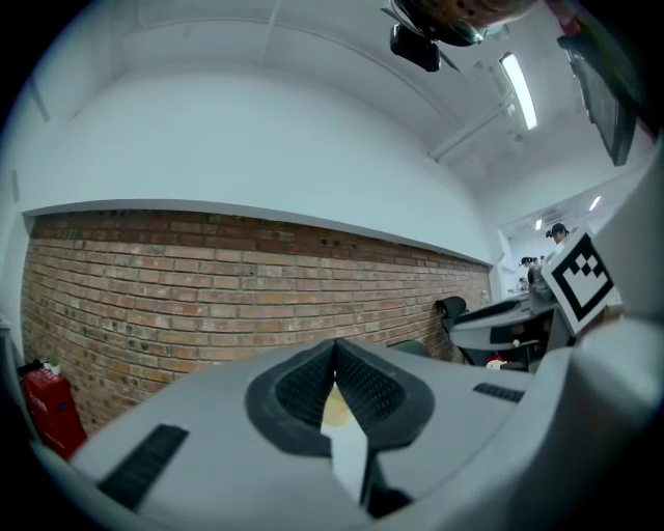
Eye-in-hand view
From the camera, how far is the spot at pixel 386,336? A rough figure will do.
approx. 0.84 m

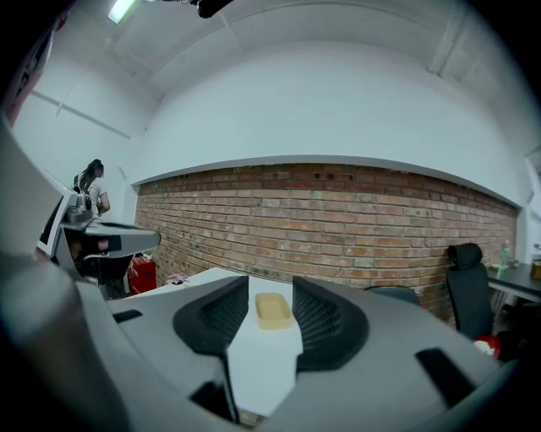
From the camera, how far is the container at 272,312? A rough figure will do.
approx. 0.39 m

